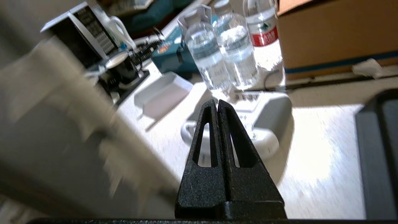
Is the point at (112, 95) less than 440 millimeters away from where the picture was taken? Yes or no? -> no
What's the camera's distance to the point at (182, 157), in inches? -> 15.5 inches
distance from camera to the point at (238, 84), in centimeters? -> 47.4 centimeters
